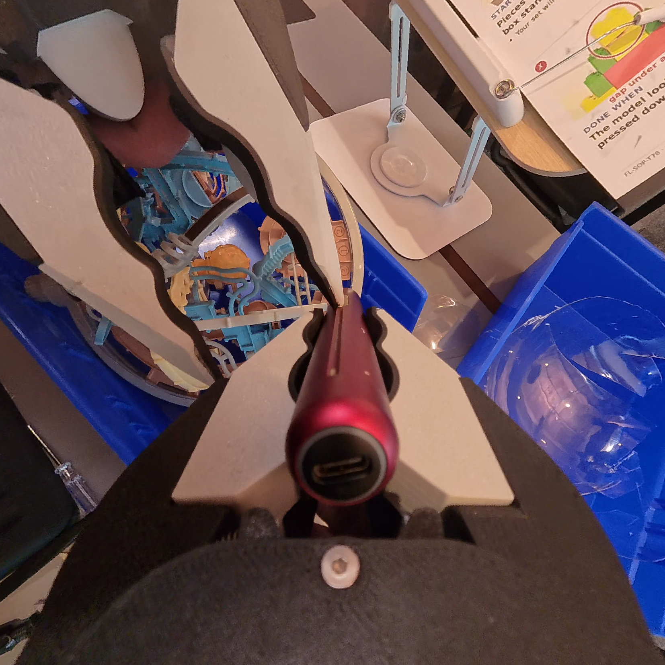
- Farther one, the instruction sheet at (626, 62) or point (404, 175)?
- point (404, 175)
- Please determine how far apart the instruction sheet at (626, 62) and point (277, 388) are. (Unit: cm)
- ~29.1 cm
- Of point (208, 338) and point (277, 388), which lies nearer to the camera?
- point (277, 388)
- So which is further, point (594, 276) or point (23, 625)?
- point (594, 276)
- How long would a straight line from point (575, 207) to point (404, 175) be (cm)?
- ~115.4 cm
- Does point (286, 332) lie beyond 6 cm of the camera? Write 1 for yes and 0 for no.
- 1
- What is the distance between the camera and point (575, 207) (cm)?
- ~118.4 cm
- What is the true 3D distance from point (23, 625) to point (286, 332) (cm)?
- ~28.1 cm
